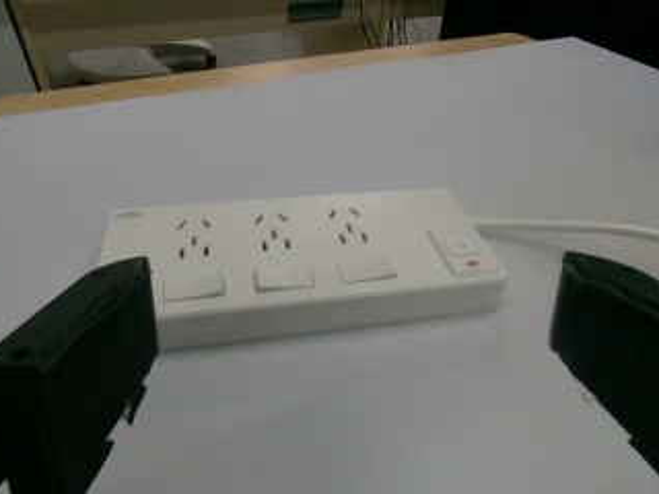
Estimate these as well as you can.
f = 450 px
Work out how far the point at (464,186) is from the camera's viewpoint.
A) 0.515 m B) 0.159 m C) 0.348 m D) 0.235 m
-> C
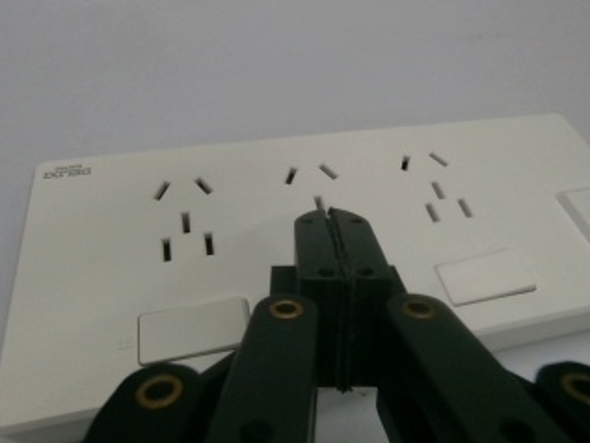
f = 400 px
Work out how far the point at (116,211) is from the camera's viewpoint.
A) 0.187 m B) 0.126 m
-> B
